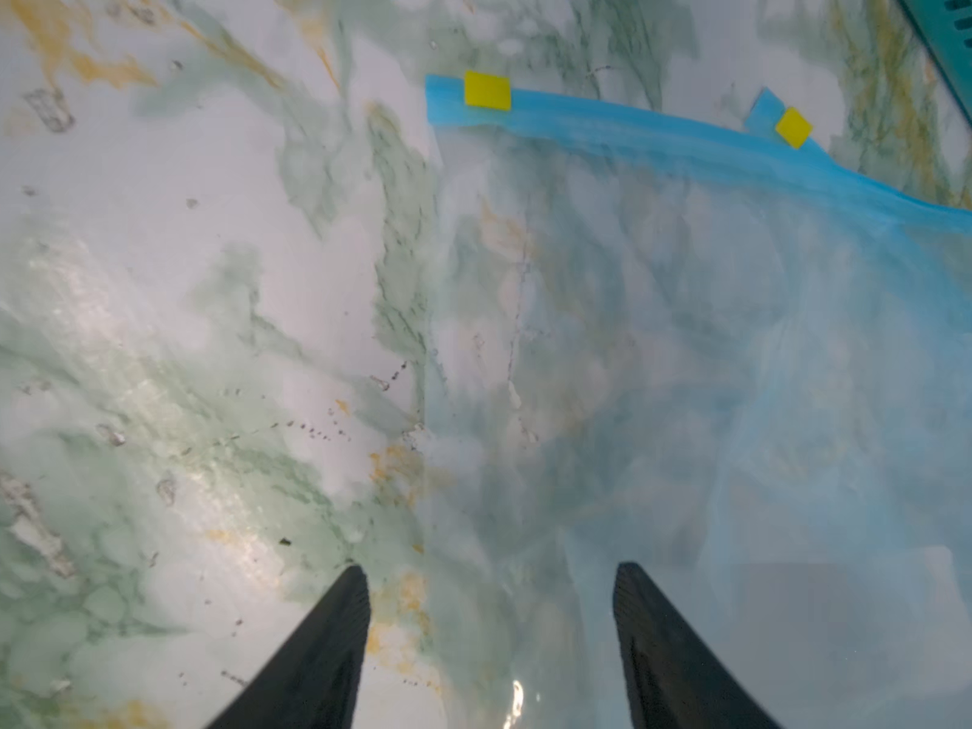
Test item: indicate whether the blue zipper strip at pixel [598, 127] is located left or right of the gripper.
Right
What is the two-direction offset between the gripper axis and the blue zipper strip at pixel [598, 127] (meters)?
Right: 0.040 m / up: 0.091 m
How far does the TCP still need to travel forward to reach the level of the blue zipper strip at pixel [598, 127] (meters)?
About 0.101 m
